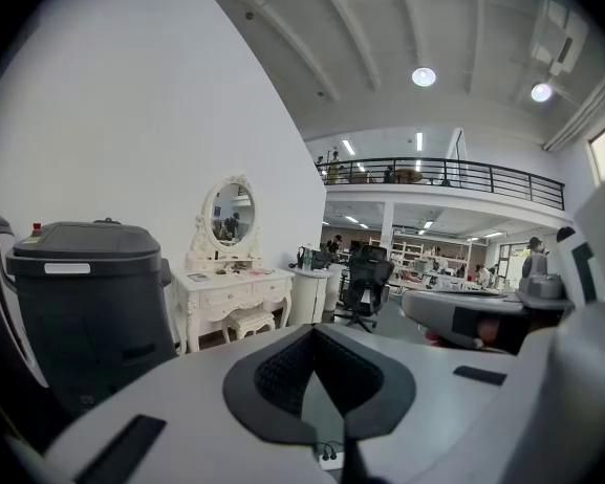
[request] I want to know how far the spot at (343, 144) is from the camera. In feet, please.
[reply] 18.2ft
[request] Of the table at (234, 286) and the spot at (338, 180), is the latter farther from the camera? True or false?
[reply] true
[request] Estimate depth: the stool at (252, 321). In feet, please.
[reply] 3.8ft
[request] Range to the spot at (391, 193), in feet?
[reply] 12.0ft
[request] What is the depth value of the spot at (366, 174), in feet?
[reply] 14.4ft
